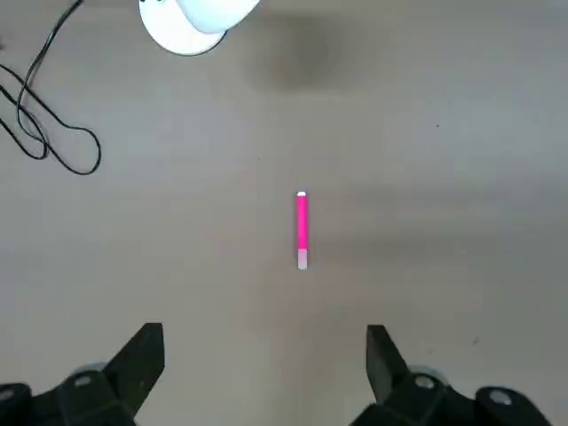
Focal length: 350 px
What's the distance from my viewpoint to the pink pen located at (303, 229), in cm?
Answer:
Around 58.4 cm.
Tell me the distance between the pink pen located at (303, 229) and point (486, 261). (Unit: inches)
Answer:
Close to 13.0 in.
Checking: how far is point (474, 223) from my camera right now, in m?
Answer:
I'd say 0.592 m.
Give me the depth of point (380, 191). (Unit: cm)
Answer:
Point (380, 191) sits about 58.1 cm away.
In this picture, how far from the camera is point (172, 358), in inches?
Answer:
24.6 in or so.
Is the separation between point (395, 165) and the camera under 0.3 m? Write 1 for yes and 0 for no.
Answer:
0
